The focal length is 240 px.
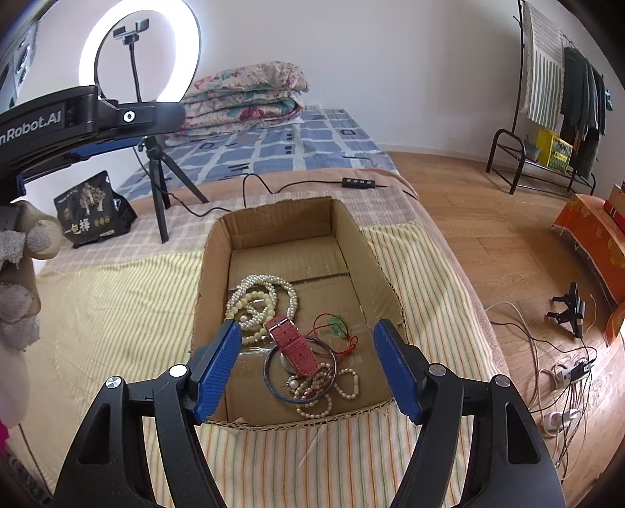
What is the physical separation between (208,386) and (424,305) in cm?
25.1

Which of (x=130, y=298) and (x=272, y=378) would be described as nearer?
(x=272, y=378)

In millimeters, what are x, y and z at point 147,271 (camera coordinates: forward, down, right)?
(327, 19, -259)

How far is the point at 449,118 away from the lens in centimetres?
127.9

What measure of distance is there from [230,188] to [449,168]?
1472mm

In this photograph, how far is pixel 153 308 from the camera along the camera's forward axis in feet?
0.90

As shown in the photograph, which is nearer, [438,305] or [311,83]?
[438,305]

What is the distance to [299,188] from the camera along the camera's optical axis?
1.549 feet

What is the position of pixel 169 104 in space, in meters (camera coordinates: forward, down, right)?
(0.092, -0.082, -0.073)

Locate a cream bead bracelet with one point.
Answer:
[258,303]

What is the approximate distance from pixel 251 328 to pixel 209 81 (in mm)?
1084

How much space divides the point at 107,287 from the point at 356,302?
402mm

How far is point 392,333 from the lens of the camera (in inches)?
3.78

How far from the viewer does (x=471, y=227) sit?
872mm

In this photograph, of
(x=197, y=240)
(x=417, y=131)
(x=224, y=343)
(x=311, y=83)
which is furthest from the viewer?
(x=417, y=131)

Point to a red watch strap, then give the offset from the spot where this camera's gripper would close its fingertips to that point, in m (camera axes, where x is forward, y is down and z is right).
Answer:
(293,344), offset (0.041, 0.026, -0.012)

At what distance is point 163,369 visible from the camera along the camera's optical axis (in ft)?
0.70

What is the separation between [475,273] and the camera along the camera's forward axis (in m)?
0.69

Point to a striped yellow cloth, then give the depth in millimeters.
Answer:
[117, 313], 270 millimeters

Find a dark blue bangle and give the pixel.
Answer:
(274, 385)

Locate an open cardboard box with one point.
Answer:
(383,274)

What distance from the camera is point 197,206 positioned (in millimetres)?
457

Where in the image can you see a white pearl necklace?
[287,289]
